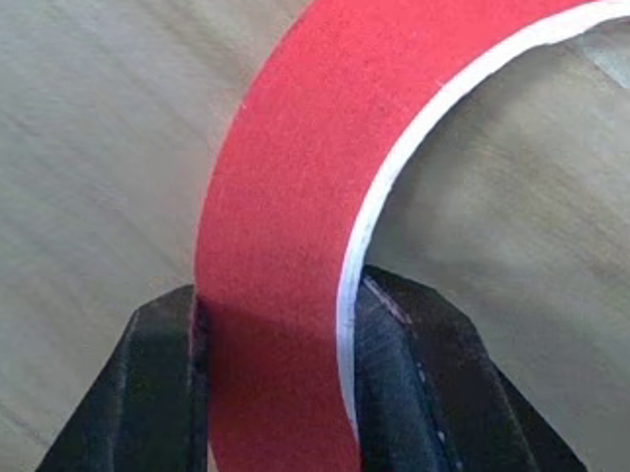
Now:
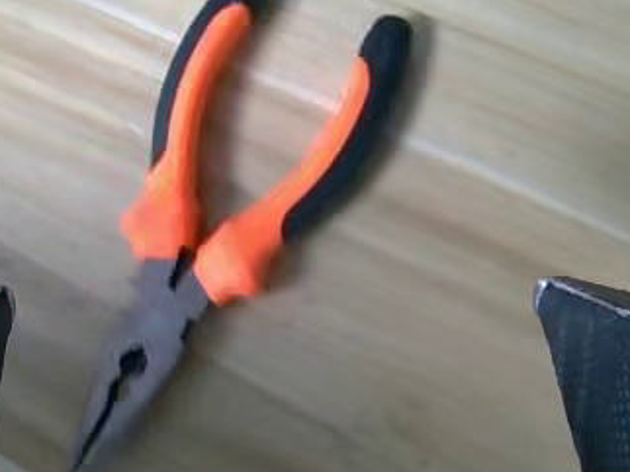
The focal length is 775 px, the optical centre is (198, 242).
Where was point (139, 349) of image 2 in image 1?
out of view
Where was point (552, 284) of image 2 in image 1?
on the gripper
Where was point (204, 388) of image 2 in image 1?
out of view
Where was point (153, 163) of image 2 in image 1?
out of view
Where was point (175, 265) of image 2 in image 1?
out of view
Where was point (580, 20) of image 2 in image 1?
out of view
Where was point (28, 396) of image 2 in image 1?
out of view
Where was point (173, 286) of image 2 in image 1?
out of view
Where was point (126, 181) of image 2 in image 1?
out of view
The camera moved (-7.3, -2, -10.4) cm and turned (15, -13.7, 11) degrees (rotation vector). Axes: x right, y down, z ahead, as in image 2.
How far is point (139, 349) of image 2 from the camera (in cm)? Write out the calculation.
In image 1: out of view, so can't triangulate
Estimated depth ≈ 22.0 cm
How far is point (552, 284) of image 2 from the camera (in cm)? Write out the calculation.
In image 1: it moves with the camera, so can't triangulate
Estimated depth ≈ 9.9 cm
